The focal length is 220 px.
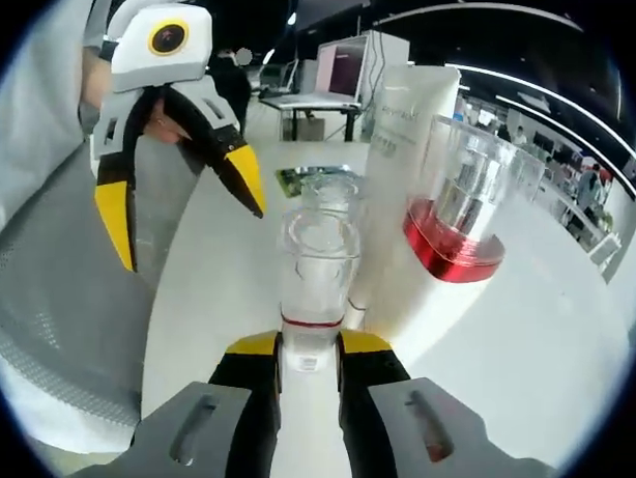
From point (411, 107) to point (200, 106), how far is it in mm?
138

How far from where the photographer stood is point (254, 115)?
5.399 feet

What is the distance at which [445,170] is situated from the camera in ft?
0.22

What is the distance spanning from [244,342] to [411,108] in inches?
5.22

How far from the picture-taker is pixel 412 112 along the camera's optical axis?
7.9cm

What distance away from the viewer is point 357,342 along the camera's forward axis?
9.5cm

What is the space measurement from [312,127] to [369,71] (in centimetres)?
136.5

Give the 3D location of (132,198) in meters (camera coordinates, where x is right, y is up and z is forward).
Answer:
(-0.104, 0.023, 0.089)

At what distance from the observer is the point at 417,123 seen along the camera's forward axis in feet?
0.26

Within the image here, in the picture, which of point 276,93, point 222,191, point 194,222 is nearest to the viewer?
point 194,222

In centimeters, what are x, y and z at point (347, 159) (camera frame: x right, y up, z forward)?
(7.5, 20.0, 52.2)

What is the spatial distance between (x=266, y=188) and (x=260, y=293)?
8.67 inches

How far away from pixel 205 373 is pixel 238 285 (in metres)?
0.09

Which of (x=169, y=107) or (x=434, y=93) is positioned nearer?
(x=434, y=93)

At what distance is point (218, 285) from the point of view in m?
0.20

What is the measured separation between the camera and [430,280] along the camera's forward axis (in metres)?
0.07

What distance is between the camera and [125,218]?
0.08 metres

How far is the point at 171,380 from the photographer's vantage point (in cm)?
11.5

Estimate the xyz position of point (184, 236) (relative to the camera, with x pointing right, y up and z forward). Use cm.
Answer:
(-17.2, 0.2, 24.7)

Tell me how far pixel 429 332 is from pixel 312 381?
3.83 inches

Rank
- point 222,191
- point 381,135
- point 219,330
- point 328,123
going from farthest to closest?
point 328,123
point 222,191
point 219,330
point 381,135

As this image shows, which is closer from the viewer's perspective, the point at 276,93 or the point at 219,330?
the point at 219,330

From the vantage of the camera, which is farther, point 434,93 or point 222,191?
point 222,191
